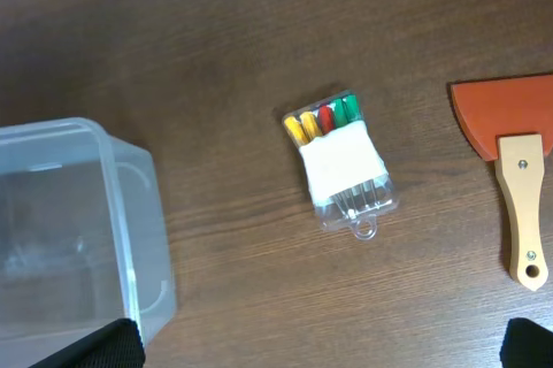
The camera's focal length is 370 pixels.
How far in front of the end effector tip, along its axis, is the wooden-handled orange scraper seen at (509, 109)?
approx. 25.4 centimetres
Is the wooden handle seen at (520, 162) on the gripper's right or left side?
right
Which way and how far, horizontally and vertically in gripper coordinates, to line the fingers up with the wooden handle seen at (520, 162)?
17.0 centimetres right, 2.9 centimetres down
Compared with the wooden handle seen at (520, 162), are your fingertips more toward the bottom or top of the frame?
bottom
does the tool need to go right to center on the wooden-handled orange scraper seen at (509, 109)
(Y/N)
Y
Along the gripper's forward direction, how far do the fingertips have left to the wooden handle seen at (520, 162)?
approx. 22.7 centimetres
